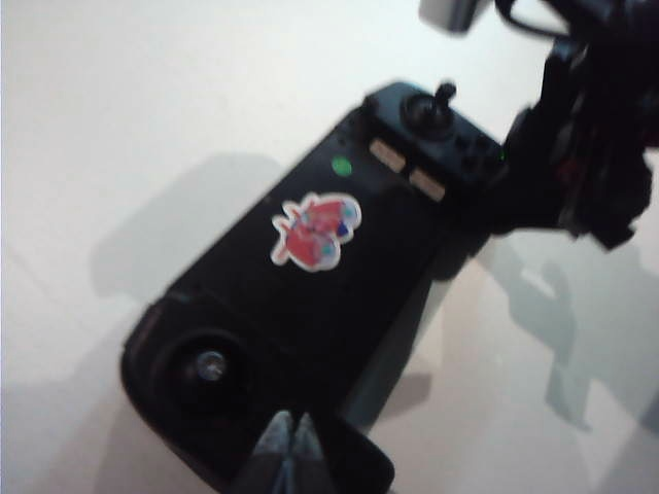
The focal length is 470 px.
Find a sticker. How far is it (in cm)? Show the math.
Position in the image: (314, 226)
Opposite edges: (278, 231), (352, 233)
Size in pixels = √((352 − 278)² + (233 − 231)²) = 74 px
Real size ≈ 3.2 cm
Depth = focal length × real size ÷ size in pixels = 470 × 3.2 ÷ 74 = 20.3 cm
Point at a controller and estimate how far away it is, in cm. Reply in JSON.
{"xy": [282, 316], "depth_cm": 17.5}
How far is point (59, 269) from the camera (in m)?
0.184
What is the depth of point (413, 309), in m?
0.232
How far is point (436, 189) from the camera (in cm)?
23.2
